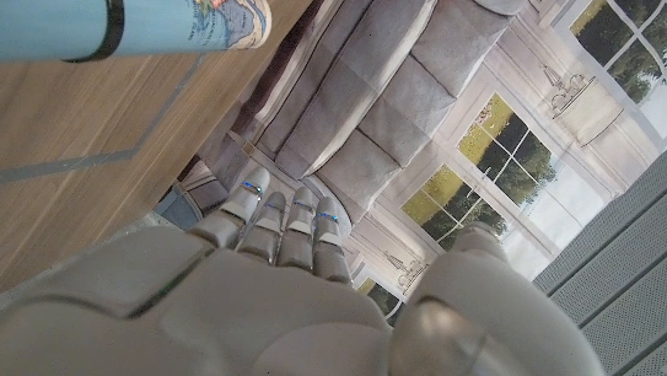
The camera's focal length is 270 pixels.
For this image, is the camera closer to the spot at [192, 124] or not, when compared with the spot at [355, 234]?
yes
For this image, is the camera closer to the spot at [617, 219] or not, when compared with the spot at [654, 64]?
no
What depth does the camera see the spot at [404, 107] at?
631 millimeters
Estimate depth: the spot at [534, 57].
632 millimeters
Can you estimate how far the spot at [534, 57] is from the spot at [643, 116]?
309 millimeters
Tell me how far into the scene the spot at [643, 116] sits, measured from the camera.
642 millimeters
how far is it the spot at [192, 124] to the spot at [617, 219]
1891 millimeters
